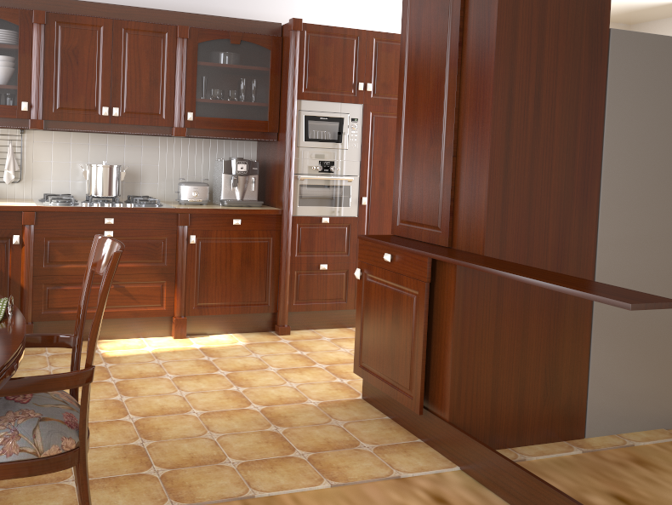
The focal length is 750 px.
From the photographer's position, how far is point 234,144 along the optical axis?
529 centimetres

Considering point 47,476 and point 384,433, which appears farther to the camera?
point 384,433

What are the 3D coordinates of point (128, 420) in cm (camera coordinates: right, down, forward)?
(-89, 72, 325)

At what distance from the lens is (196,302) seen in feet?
15.6

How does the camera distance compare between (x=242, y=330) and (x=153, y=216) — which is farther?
(x=242, y=330)

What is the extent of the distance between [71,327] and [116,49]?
1689 mm

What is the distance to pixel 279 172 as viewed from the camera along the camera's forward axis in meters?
4.94

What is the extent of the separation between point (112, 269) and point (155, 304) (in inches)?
123

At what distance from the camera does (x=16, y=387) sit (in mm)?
1514

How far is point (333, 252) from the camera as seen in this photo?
5090 mm

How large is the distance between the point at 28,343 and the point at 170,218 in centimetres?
277

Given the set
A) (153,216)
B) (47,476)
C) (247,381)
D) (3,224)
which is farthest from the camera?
(153,216)

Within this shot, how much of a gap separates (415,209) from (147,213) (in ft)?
6.08

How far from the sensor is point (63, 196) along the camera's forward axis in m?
4.67

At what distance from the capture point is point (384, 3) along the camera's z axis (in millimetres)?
5624

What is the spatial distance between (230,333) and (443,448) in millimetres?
2133

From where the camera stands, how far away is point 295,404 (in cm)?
357

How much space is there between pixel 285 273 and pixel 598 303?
7.04ft

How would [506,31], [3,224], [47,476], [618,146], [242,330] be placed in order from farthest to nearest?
[242,330] → [3,224] → [618,146] → [506,31] → [47,476]

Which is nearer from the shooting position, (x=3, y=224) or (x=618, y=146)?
(x=618, y=146)

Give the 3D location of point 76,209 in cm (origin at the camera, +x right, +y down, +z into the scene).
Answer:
(-151, -25, 431)

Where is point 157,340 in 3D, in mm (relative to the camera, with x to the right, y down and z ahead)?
(-1092, 535, 4615)

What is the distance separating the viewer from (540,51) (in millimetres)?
3010
